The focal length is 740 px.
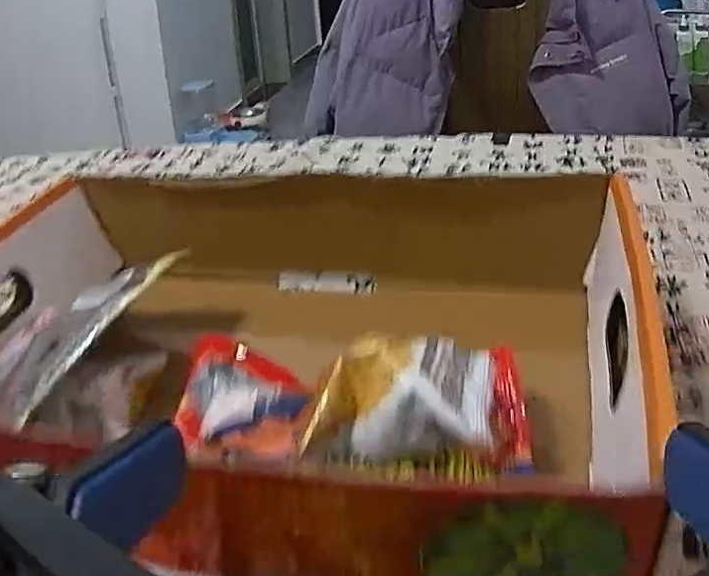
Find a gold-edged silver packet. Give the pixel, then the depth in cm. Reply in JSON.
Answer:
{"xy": [69, 332], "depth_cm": 31.9}

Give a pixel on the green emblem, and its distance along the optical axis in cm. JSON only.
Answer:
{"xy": [526, 560], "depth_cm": 19.1}

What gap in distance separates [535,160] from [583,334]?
26.7 cm

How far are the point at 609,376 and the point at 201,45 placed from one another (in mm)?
3074

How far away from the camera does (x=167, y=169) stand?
0.66 meters

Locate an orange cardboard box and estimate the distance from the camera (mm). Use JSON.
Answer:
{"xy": [630, 253], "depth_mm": 287}

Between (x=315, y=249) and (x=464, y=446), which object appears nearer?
(x=464, y=446)

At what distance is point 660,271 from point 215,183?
0.859 ft

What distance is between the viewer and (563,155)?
58.6 cm

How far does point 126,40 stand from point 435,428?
9.184 feet

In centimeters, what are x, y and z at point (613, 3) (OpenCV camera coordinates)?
(39.6, -44.2, 103.5)

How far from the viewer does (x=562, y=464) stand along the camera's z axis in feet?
0.91

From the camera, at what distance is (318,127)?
1.25 m

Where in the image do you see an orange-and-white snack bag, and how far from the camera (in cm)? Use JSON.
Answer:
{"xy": [416, 392], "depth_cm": 22.3}

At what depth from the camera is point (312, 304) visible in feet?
1.34

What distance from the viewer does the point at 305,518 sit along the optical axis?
0.20 m

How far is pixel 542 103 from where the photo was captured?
3.590 ft

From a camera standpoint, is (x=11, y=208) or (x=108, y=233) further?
(x=11, y=208)

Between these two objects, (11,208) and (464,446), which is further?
(11,208)

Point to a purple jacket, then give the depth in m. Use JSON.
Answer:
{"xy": [396, 34], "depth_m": 1.118}

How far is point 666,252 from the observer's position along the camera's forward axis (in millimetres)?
422

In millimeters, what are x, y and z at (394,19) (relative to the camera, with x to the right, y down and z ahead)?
(58, -426, 1120)

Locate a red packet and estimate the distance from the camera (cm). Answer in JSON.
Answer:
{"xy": [238, 402], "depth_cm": 26.8}
